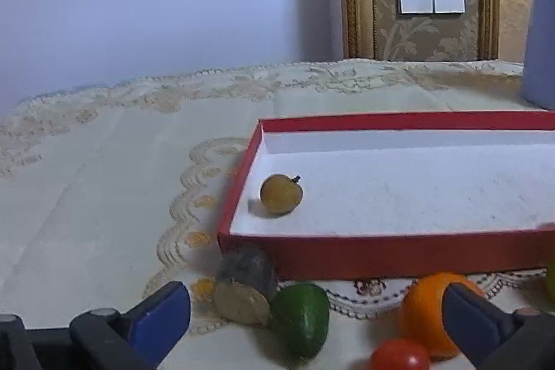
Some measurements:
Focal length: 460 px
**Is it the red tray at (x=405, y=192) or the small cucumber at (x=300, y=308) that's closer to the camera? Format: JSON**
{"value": "small cucumber"}

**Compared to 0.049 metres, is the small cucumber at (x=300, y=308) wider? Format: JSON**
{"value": false}

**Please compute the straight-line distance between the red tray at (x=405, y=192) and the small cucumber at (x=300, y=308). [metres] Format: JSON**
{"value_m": 0.162}

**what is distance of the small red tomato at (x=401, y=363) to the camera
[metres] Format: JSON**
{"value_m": 0.181}

